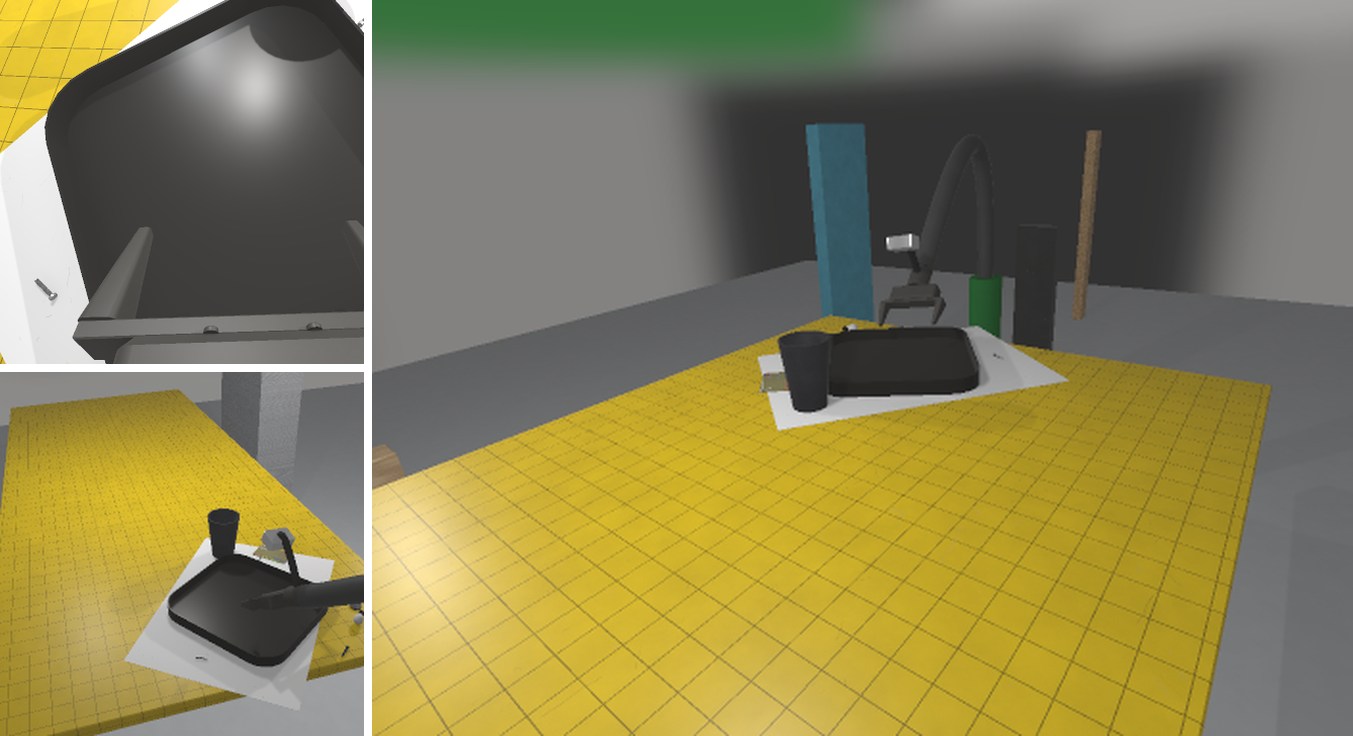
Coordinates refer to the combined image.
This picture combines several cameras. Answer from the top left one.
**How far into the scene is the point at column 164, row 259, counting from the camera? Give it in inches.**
7.6

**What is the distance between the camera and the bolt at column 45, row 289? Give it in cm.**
21.5

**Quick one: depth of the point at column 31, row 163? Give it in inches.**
10.2

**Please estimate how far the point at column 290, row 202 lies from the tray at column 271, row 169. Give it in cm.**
3.0

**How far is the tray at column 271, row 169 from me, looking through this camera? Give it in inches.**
7.3

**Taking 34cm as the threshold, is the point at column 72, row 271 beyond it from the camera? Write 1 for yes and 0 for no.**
0

